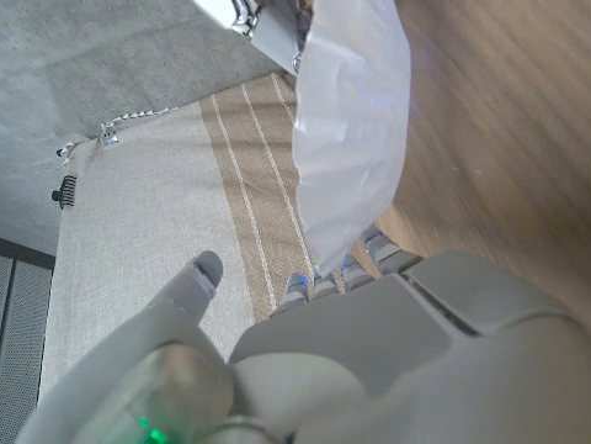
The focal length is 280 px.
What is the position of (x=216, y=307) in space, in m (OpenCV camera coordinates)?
(-0.196, 0.196, 0.688)

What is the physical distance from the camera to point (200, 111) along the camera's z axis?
3.297ft

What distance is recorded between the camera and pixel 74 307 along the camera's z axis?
2.493 ft

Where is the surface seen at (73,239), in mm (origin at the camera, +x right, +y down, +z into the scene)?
(-676, 51, 866)

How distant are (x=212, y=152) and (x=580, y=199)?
928 millimetres

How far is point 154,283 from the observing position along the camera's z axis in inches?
29.48

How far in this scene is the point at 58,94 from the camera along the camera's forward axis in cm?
92.0

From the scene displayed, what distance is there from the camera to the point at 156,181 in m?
0.904

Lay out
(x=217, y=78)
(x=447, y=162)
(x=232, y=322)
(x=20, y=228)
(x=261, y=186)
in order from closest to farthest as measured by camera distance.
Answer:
(x=447, y=162) < (x=232, y=322) < (x=261, y=186) < (x=217, y=78) < (x=20, y=228)

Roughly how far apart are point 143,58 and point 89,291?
0.661 m

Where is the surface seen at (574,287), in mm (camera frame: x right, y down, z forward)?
(93, 20, 88)

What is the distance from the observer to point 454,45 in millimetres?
116

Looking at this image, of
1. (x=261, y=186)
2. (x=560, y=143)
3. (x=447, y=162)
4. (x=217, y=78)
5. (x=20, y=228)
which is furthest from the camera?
(x=20, y=228)

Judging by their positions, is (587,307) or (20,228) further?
(20,228)

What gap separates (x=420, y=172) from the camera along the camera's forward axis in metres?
0.178

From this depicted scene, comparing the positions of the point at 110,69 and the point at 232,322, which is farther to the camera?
the point at 110,69

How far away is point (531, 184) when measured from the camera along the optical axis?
0.095 meters

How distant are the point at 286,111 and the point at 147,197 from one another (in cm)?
51.2

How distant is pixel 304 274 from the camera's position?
68.2cm

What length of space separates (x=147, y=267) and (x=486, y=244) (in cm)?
82.2

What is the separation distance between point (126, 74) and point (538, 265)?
112.8cm

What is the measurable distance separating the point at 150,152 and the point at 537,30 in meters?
1.063
